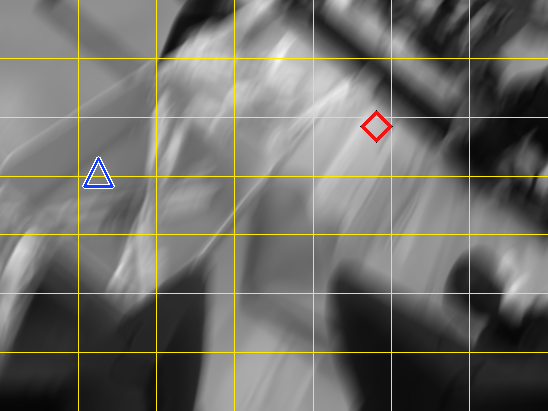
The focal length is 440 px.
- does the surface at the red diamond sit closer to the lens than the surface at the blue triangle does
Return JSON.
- {"estimate": false}
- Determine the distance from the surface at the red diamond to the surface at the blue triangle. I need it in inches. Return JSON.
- {"estimate_in": 16.1}
